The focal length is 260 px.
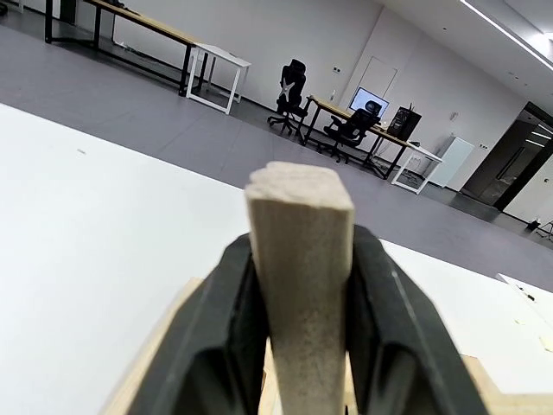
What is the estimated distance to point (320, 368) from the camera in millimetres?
78

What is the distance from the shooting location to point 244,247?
0.233 feet

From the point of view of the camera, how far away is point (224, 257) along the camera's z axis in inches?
2.67

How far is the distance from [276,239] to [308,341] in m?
0.033

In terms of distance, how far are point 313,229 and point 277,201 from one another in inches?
0.41

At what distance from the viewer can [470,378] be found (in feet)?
0.151

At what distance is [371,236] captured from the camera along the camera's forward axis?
0.243 ft

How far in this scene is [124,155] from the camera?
0.506 meters

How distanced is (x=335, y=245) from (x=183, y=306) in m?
0.037

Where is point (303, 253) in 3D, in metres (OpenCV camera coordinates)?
(0.003, 0.008, 0.062)

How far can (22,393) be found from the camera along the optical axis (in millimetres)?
188

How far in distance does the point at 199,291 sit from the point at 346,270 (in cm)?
3.5

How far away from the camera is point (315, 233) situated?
0.197 ft

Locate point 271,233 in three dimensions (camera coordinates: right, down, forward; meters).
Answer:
(-0.004, 0.003, 0.061)

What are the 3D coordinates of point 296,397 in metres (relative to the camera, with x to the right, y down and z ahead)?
(0.002, 0.057, 0.084)

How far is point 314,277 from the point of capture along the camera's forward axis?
0.065 m

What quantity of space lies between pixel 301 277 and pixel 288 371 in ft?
0.115

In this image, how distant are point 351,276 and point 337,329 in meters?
0.017
